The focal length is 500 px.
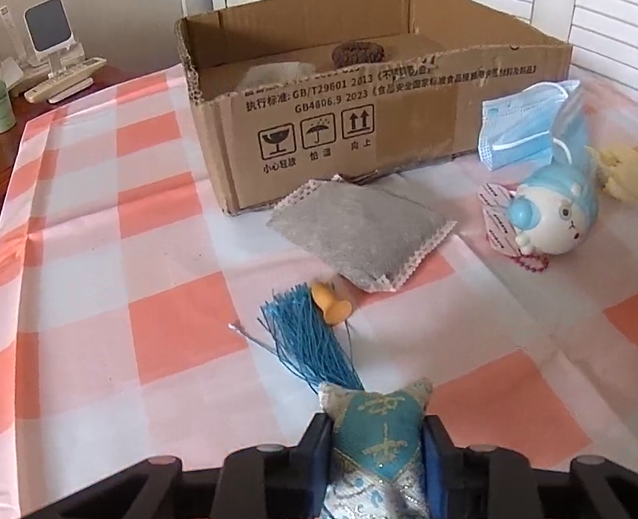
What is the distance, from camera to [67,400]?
0.211m

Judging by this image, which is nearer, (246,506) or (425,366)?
(246,506)

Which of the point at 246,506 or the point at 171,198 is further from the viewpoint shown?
the point at 171,198

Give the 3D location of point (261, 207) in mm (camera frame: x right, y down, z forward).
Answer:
(-35, -32, 299)

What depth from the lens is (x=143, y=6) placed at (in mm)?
920

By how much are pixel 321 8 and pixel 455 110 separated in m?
0.246

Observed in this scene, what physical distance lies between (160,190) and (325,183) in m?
0.119

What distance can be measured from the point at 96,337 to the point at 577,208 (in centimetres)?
25.4

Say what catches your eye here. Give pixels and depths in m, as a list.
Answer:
- blue embroidered sachet (380,441): 0.126 m
- blue-and-white plush toy (556,201): 0.227 m
- open cardboard box (377,108): 0.279 m
- checked tablecloth (150,314): 0.247 m
- blue tassel (307,344): 0.201 m
- grey pouch (360,231): 0.254 m

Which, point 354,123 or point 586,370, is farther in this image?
point 354,123

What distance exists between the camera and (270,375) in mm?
215

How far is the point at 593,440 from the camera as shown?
170 mm

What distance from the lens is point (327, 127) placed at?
27.6cm

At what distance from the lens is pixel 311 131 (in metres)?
0.274

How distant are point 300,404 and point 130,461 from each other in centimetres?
7.8

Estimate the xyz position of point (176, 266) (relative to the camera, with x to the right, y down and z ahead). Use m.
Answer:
(-0.080, 0.003, 0.271)

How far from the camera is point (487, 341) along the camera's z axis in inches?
8.45

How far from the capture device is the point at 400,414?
0.133 m
